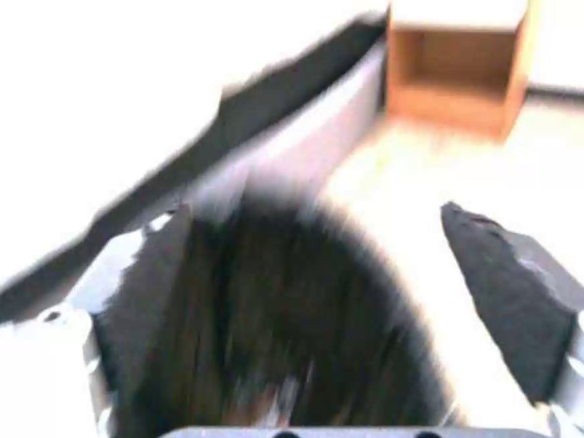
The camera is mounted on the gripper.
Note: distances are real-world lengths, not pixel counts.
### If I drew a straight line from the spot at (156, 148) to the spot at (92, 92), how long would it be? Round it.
Roughly 12 centimetres.

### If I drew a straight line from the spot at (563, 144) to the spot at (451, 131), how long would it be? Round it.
Roughly 30 centimetres.

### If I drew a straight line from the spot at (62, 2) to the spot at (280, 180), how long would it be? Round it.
Roughly 52 centimetres.

